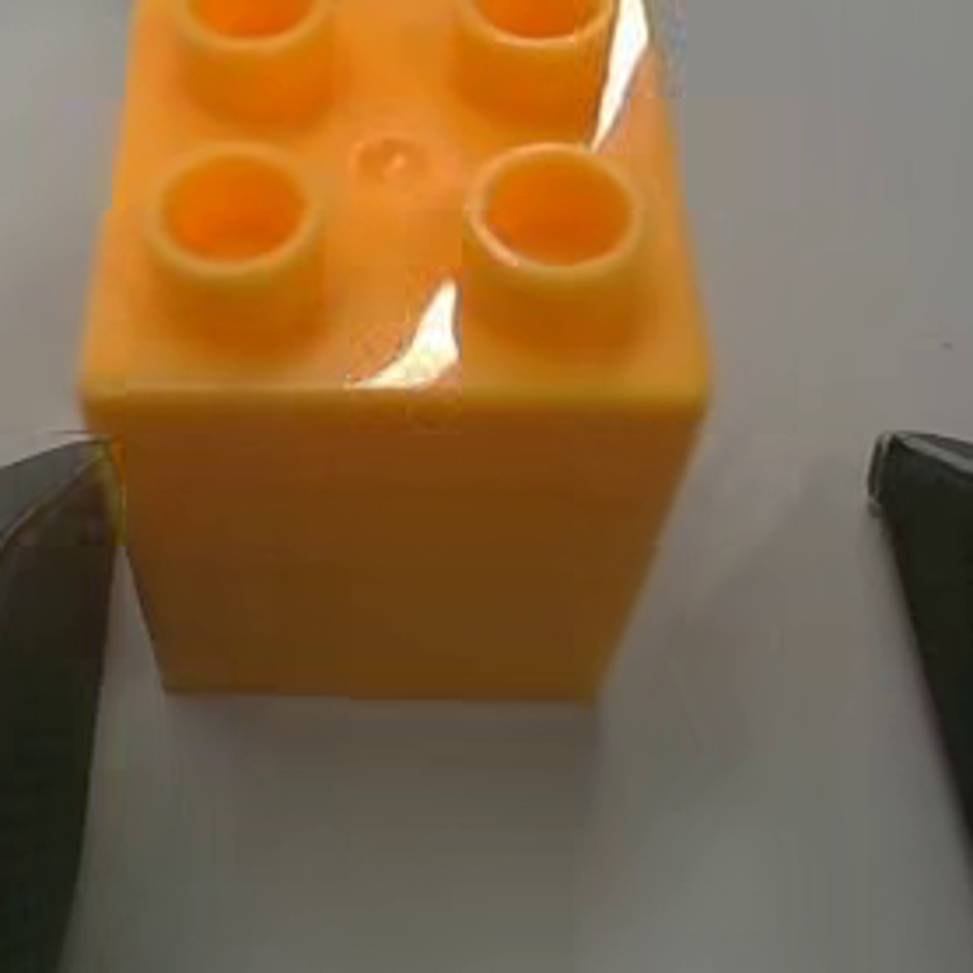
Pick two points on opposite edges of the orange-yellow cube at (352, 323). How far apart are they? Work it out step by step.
True span ≈ 3.3 cm
Edges: (89, 323), (701, 323)
Apparent span = 701 − 89 = 612 px
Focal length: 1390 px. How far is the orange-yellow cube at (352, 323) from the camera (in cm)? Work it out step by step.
Distance = focal length × true span ÷ apparent span = 1390 × 3.3 ÷ 612 = 7.5 cm
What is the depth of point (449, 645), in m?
0.089
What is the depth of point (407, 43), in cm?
8.9
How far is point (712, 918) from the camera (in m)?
0.087
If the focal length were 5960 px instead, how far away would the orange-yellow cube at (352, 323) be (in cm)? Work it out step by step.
Distance = focal length × true span ÷ apparent span = 5960 × 3.3 ÷ 612 = 32.1 cm
